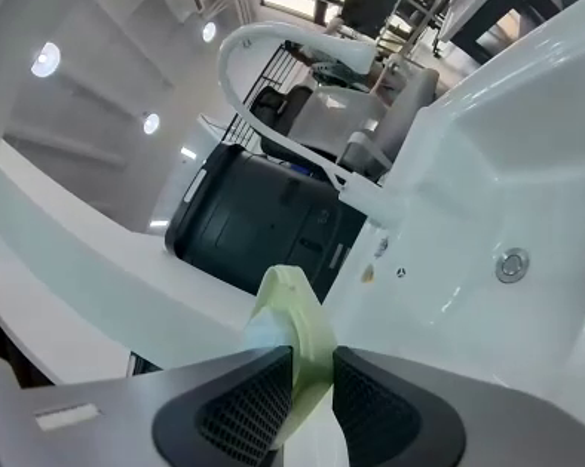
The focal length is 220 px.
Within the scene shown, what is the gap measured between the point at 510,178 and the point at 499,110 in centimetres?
13.1

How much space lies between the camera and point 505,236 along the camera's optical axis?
276 millimetres

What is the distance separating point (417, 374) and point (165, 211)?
20.114ft

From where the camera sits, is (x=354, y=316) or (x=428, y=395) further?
(x=354, y=316)

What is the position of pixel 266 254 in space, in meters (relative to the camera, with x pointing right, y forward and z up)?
(-0.092, 0.789, -0.073)

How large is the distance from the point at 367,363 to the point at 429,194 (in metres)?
0.350

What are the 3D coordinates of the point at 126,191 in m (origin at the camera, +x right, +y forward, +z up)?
(-4.056, 4.892, 1.027)

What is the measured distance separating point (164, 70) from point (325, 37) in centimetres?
688.1

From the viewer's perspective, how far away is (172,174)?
5191 millimetres

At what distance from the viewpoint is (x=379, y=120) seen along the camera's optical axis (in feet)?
3.568

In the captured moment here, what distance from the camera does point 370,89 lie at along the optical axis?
1225mm

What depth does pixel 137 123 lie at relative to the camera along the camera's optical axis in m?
4.852

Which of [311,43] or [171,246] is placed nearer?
[311,43]

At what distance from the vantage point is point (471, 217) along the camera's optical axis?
321 millimetres

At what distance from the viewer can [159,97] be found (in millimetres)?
4931

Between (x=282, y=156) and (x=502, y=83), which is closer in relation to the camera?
(x=502, y=83)

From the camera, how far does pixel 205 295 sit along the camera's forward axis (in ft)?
1.877
